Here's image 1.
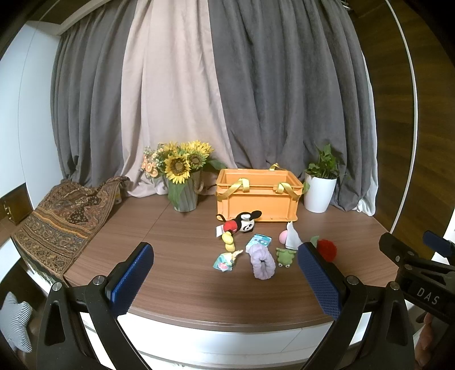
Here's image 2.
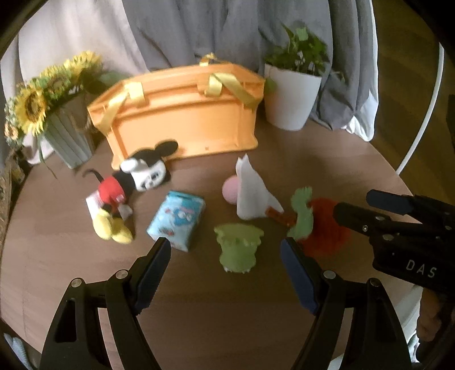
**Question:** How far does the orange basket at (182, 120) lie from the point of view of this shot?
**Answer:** Around 25.2 cm.

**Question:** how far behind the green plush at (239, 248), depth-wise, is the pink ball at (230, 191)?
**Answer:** Around 5.5 cm.

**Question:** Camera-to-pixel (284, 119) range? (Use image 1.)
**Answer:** Around 65.6 cm.

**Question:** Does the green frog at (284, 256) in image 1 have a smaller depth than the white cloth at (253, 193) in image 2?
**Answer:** No.

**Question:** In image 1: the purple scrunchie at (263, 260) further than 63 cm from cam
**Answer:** No.

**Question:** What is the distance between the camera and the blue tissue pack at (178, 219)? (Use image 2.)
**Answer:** Around 19.7 cm.

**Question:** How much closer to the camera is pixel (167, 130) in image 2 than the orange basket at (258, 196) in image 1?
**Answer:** 29.7 cm.

